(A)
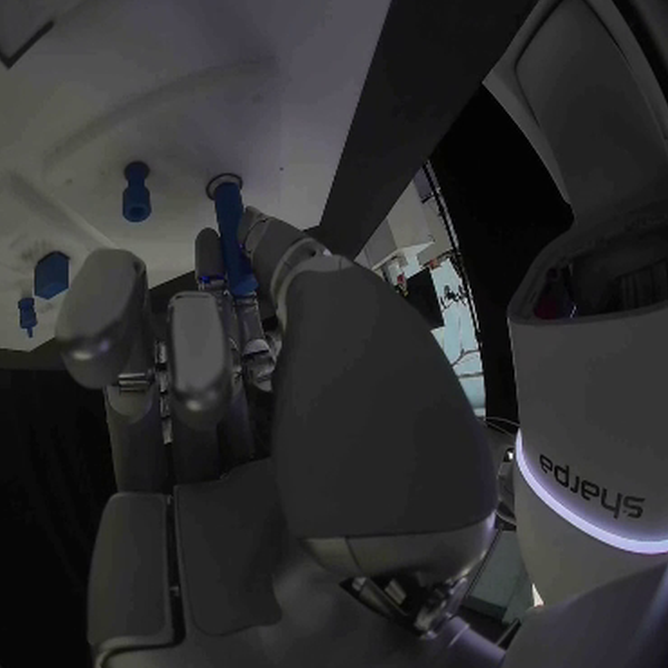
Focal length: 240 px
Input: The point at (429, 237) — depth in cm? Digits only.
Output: 166.5
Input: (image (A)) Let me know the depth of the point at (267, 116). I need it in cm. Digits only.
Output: 9.5
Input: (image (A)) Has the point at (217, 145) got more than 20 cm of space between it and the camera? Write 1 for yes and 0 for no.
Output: 0
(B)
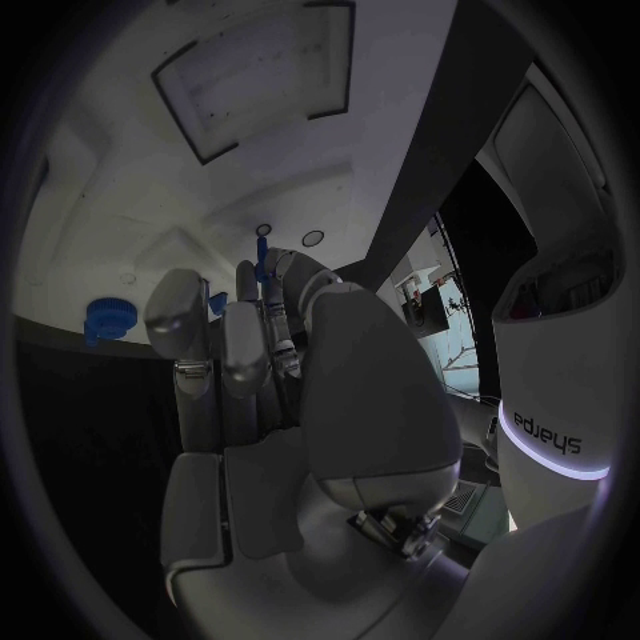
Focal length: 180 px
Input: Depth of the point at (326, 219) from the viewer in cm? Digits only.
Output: 14.8
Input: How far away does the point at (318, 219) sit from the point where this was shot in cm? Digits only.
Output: 14.5
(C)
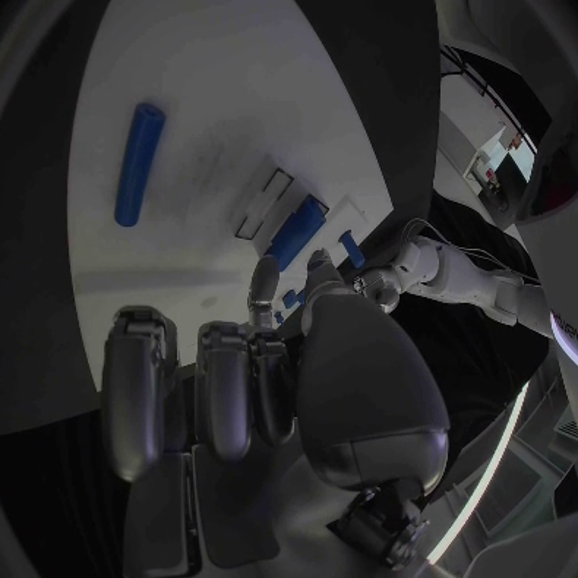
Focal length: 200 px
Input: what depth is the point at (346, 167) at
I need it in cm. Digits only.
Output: 17.6
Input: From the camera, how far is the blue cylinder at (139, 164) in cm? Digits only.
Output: 6.9
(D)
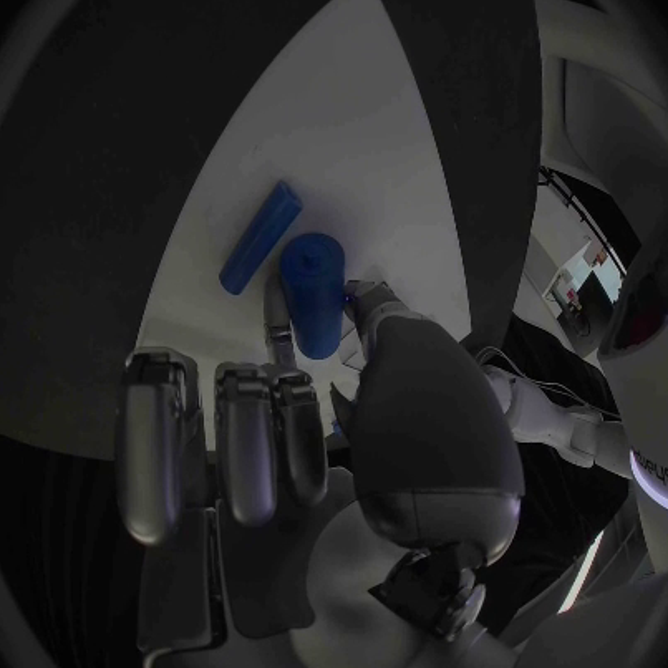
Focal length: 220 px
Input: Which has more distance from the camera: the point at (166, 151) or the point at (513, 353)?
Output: point at (513, 353)
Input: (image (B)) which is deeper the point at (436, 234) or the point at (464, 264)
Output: point at (436, 234)
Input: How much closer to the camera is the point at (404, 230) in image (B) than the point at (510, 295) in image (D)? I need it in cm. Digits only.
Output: 8.6
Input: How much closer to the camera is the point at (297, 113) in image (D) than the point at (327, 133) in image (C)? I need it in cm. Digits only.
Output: 6.1
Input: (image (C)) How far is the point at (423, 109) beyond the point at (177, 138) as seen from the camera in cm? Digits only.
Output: 7.5
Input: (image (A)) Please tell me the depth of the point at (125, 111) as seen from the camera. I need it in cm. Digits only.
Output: 5.4
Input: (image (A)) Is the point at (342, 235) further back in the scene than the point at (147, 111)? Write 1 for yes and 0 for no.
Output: 1
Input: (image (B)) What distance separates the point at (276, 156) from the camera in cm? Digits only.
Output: 8.7
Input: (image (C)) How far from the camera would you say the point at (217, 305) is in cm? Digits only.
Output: 21.5
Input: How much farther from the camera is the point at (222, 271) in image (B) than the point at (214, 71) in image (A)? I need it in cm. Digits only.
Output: 9.8
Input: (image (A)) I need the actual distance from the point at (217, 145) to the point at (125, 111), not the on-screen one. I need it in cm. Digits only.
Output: 4.7
